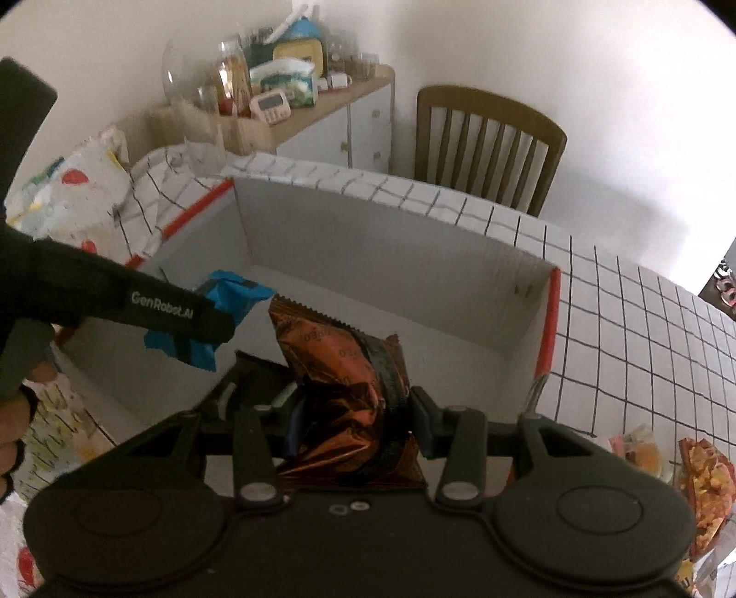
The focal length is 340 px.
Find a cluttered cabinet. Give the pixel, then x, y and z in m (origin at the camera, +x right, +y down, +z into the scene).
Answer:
[318,140], at (-0.084, -0.344, 0.618)

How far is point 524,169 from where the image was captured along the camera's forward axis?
2.610 ft

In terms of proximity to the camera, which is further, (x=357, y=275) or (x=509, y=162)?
(x=509, y=162)

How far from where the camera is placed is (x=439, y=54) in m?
0.73

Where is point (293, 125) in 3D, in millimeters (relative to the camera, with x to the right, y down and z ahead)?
(-122, -342, 550)

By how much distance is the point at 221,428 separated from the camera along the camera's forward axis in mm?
83

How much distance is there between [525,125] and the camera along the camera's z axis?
0.71 metres

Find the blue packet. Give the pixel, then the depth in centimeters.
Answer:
[230,294], 20.3 centimeters

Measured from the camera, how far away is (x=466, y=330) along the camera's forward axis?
0.876ft

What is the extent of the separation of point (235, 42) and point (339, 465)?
65.7cm

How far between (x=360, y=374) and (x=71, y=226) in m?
0.41

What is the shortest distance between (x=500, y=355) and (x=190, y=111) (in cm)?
52.7

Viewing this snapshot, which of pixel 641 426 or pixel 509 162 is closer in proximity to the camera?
pixel 641 426

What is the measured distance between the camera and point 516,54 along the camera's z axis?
2.080 ft

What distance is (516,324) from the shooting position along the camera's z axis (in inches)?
9.32

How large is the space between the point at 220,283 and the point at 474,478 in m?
0.19

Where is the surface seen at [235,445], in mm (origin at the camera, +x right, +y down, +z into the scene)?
(-29, 31, 72)

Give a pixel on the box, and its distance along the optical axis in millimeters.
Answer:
[391,257], 254 millimeters

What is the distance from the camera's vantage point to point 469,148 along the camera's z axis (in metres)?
0.88

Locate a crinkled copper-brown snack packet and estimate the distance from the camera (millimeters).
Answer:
(342, 363), 116 millimeters

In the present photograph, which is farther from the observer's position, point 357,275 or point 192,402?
point 357,275

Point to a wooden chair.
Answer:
(491, 106)
